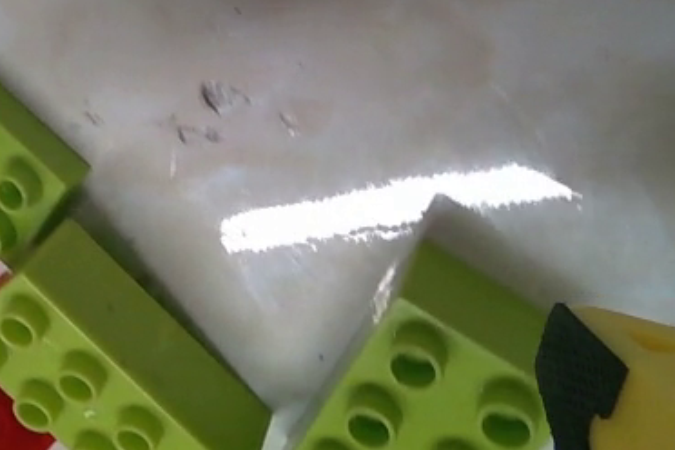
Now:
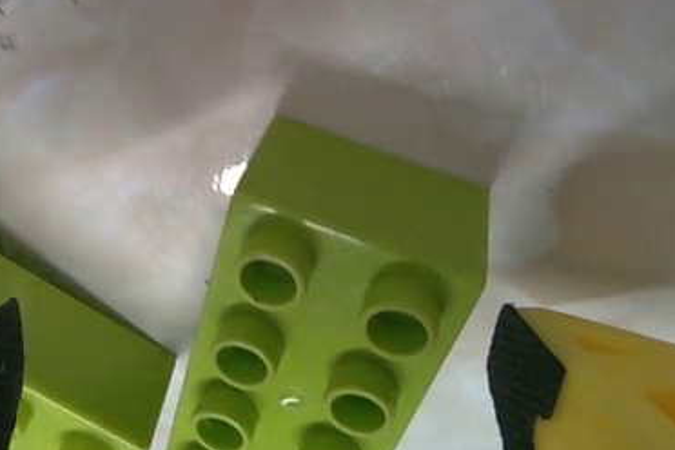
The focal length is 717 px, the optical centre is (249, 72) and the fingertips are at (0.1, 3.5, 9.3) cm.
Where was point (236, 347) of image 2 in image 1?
[369, 416]
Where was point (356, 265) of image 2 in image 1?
[480, 372]
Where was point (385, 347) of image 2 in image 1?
[493, 439]
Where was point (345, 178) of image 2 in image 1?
[476, 302]
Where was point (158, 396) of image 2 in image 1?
[257, 442]
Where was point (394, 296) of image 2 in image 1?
[508, 401]
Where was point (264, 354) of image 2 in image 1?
[390, 426]
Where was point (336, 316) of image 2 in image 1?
[451, 408]
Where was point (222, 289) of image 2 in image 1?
[365, 367]
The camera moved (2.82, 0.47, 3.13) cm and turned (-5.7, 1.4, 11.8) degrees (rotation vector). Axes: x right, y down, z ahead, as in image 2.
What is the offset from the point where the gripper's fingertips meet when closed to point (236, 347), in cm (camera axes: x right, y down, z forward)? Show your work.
Match in image 1: (369, 416)
Lens distortion: small
Without the rotation = (369, 416) rotated by (5.7, -1.4, -11.8) degrees = (404, 303)
Shift in x = 404 - 236 = 168 px
Pixels from centre = 404 - 249 = 155 px
Depth = (focal length * move right - pixels from centre * move ahead) / shift = (717 * 2.82 - 155 * 3.13) / 168 = (2021.94 - 485.15) / 168 = 1536.79 / 168 = 9.1 cm
Right of the camera = (x - centre x) * depth / focal length = (236 - 249) * 9.1 / 717 = -0.2 cm
Down from the camera = (y - centre y) * depth / focal length = (347 - 72) * 9.1 / 717 = 3.5 cm
From the fingertips = (right, down, depth) - fingertips = (-0.2, 3.5, 9.1) - (0.1, 3.5, 9.3) = (-0.3, 0.0, -0.2) cm
Is that point where the fingertips would close? yes
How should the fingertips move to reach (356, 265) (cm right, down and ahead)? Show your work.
Match in image 1: (480, 372)
Lens distortion: small
Without the rotation = (480, 372) rotated by (5.7, -1.4, -11.8) degrees = (501, 241)
Shift in x = 501 - 356 = 145 px
Pixels from centre = 501 - 249 = 252 px
Depth = (focal length * move right - pixels from centre * move ahead) / shift = (717 * 2.82 - 252 * 3.13) / 145 = (2021.94 - 788.76) / 145 = 1233.18 / 145 = 8.5 cm
Right of the camera = (x - centre x) * depth / focal length = (356 - 249) * 8.5 / 717 = 1.3 cm
Down from the camera = (y - centre y) * depth / focal length = (265 - 72) * 8.5 / 717 = 2.3 cm
From the fingertips = (right, down, depth) - fingertips = (1.3, 2.3, 8.5) - (0.1, 3.5, 9.3) = (1.2, -1.2, -0.8) cm
Is that point where the fingertips would close? maybe
